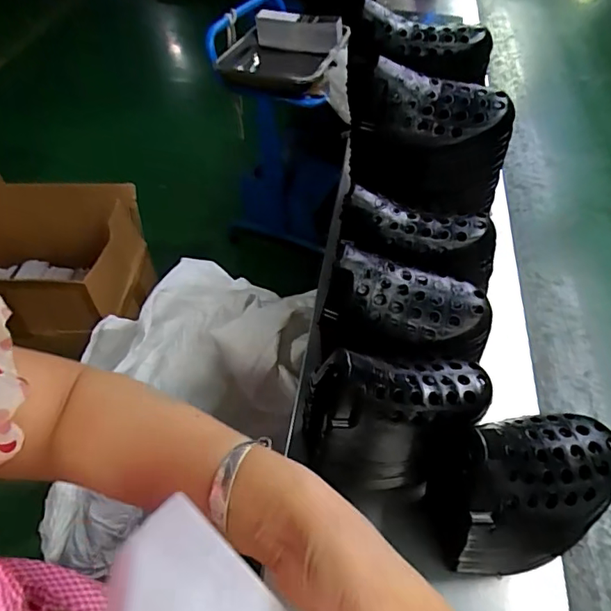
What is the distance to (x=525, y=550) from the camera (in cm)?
38.5

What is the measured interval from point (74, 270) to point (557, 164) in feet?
3.758

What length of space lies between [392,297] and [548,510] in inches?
7.79

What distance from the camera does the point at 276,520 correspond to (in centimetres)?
24.0

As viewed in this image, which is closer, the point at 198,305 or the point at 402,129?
the point at 402,129

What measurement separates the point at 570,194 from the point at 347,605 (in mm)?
720

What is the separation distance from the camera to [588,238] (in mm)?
680

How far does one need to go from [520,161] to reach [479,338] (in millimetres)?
460

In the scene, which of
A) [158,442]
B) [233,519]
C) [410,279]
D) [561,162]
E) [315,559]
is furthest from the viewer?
[561,162]

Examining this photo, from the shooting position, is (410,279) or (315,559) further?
(410,279)

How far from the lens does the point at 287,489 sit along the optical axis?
244 mm

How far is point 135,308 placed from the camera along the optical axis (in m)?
1.160

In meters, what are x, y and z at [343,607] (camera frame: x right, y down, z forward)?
(0.015, 0.116, 0.194)

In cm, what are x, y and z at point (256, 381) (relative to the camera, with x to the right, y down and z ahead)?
(-6.7, 10.4, 69.2)

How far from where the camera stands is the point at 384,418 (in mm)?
367

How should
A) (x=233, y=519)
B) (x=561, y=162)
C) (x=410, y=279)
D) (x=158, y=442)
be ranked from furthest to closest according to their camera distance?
(x=561, y=162)
(x=410, y=279)
(x=158, y=442)
(x=233, y=519)

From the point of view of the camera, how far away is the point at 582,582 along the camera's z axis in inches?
16.25

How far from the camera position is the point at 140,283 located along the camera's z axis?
1.195m

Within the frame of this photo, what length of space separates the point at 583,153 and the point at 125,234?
3.118 feet

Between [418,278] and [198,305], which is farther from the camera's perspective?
[198,305]

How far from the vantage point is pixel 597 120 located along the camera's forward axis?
883 millimetres

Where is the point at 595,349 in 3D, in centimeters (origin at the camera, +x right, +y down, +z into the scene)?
(32.4, 5.0, 56.5)

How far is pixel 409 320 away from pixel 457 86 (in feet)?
0.778
